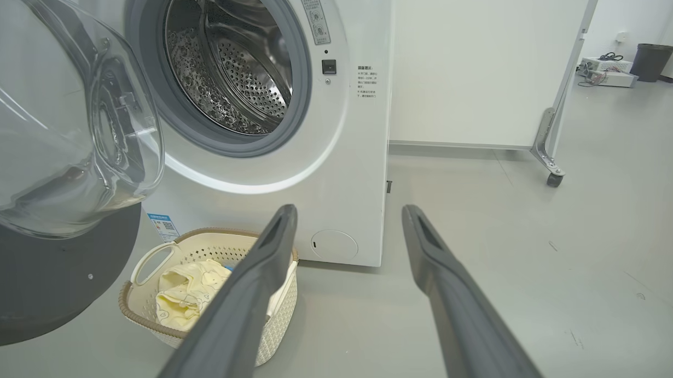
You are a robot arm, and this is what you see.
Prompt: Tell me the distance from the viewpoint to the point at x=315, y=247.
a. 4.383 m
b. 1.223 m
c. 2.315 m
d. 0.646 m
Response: d

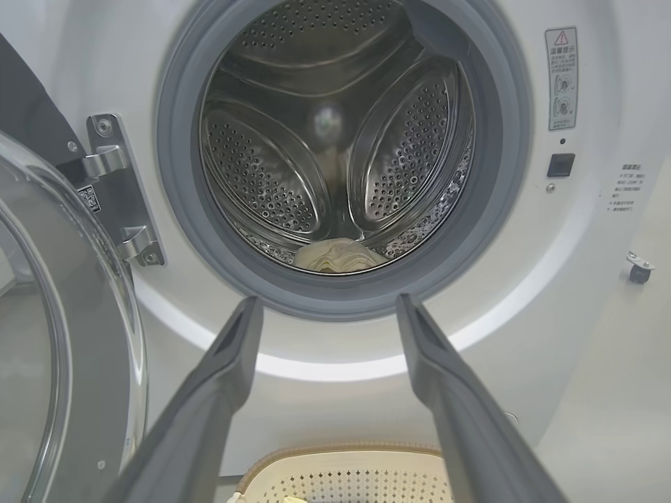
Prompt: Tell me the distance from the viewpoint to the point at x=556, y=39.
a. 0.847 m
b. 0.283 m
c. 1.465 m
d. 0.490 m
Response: b

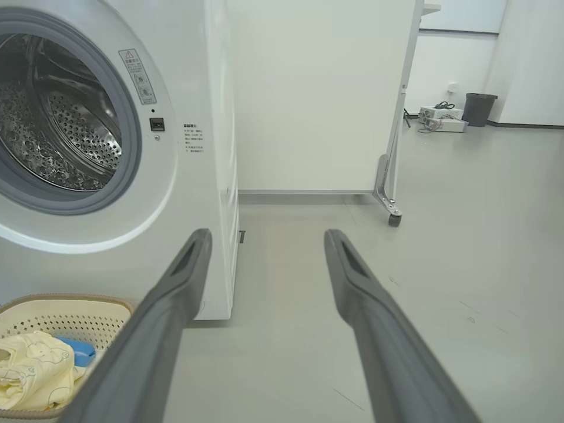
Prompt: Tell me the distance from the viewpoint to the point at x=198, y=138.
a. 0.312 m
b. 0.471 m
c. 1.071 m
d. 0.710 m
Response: b

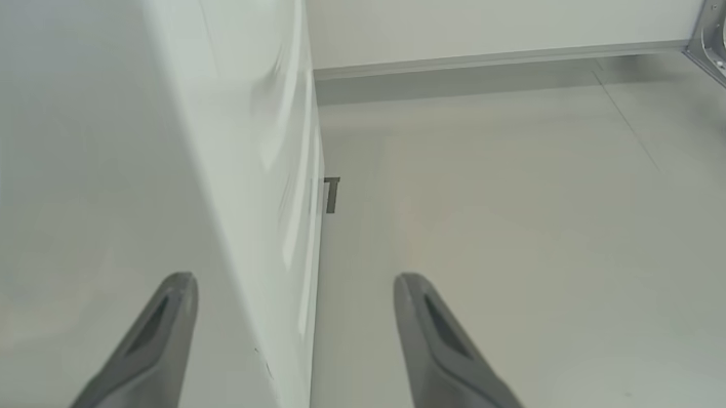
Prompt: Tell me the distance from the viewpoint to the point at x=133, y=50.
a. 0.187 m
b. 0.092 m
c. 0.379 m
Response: a

